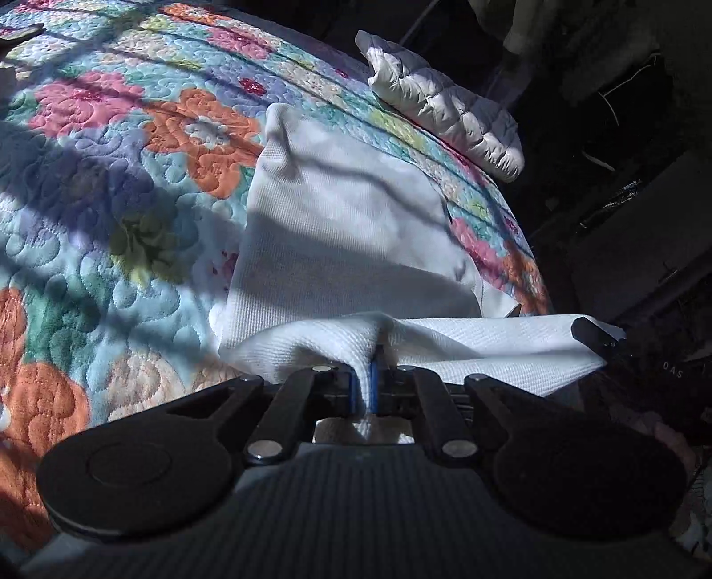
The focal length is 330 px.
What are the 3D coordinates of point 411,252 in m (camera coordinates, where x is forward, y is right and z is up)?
(0.364, 0.057, 0.027)

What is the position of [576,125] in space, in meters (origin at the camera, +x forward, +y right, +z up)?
(1.159, 0.981, 0.684)

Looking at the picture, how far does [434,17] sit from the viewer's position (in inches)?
37.14

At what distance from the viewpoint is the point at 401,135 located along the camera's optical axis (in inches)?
24.65

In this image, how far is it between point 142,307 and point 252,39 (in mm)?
618

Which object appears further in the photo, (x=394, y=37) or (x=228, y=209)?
(x=394, y=37)

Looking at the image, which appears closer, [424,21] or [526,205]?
[424,21]

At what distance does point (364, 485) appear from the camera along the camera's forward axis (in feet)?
0.168

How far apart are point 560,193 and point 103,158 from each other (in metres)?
1.919

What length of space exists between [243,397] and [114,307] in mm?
191

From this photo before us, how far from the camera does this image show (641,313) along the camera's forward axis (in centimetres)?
205.6

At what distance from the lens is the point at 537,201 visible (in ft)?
5.559

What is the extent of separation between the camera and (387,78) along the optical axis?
0.629 m

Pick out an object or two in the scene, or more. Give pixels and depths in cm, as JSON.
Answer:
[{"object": "flowered quilt", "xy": [111, 177], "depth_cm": 23.2}, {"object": "white waffle-knit garment", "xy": [337, 222], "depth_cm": 33.0}, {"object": "white quilted pillow", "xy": [445, 103], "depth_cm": 70.9}]

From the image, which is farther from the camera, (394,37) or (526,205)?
(526,205)

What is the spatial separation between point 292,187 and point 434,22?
111.1cm

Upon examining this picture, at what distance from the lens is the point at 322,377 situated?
4.04 inches

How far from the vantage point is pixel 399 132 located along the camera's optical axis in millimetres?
631
